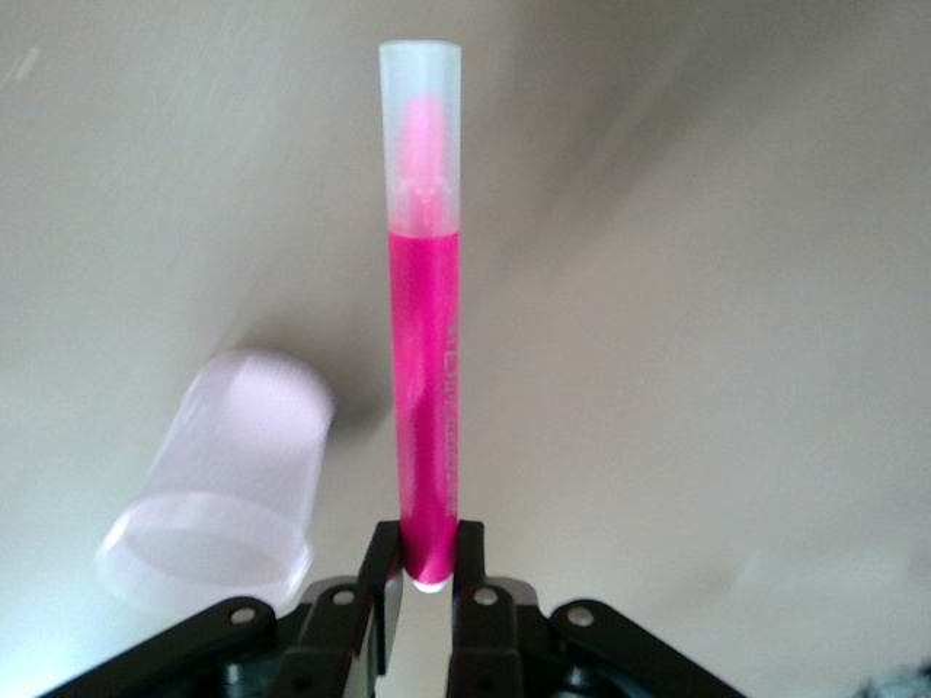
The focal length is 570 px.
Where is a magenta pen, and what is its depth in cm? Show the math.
Location: (426, 365)
Edges: (419, 41), (419, 588)
Apparent size = 588 − 41 = 547 px
Physical size ≈ 12.8 cm
Distance = focal length × physical size / apparent size = 570 × 12.8 / 547 = 13.3 cm
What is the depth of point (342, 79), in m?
0.217
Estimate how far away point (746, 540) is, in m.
0.437
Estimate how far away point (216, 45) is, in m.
0.208
